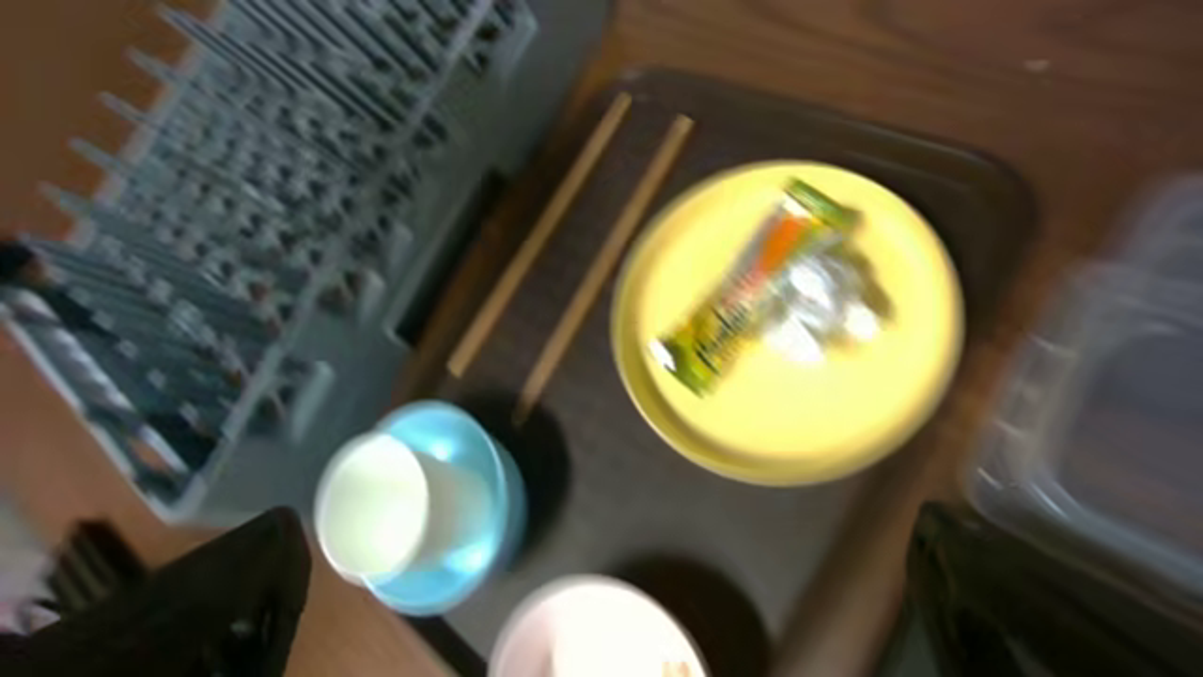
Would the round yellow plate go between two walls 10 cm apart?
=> no
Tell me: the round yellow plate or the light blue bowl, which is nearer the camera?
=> the round yellow plate
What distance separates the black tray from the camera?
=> about 33.8 cm
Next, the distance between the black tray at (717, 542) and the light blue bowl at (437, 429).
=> about 18.7 cm
